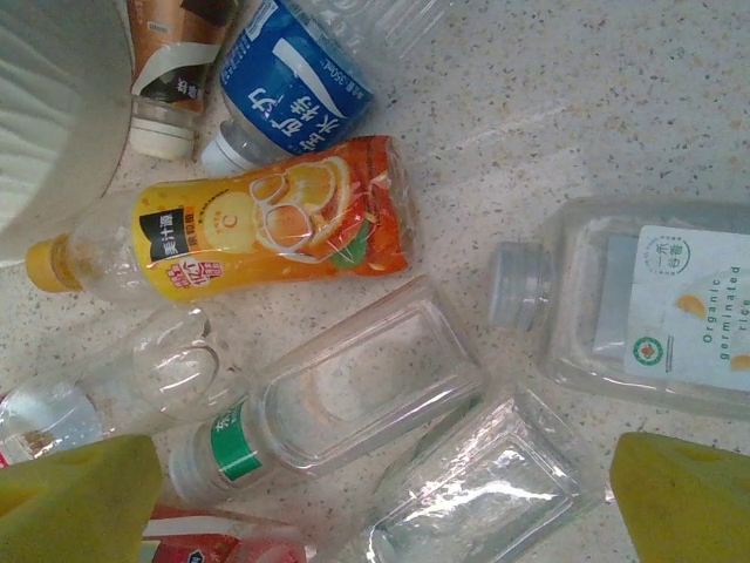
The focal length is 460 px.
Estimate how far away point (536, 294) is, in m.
0.195
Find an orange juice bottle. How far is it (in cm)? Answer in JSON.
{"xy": [329, 214], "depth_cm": 19.4}
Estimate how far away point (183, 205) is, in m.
0.208
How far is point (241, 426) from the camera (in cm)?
21.7
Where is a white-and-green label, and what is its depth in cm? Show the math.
Location: (688, 317)
Endpoints: (686, 381), (701, 232)
Size in the image = √((701 - 686)² + (381 - 232)²) = 150 px
Physical size ≈ 5.8 cm
Depth = focal length · physical size / size in the image = 460 · 5.8 / 150 = 17.8 cm
